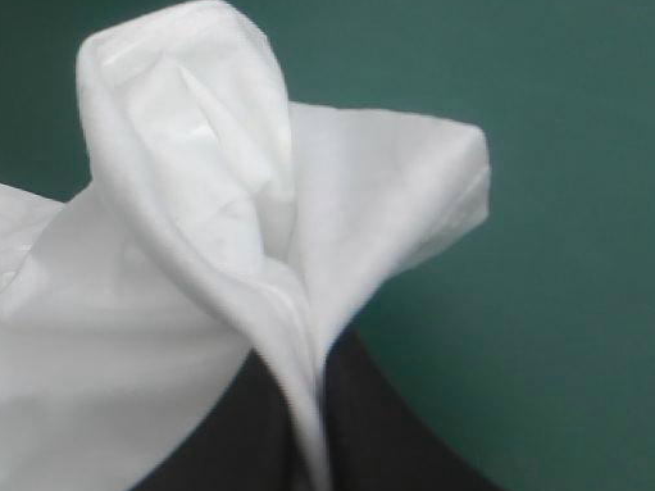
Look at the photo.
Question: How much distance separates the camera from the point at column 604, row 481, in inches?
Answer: 10.7 in

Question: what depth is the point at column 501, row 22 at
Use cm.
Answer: 29.8 cm

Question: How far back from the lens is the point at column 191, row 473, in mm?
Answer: 73 mm

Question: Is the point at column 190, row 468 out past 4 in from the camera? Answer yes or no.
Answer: no

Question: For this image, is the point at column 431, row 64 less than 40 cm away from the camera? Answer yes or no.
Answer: yes

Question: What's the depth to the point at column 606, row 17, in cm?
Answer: 29.3 cm

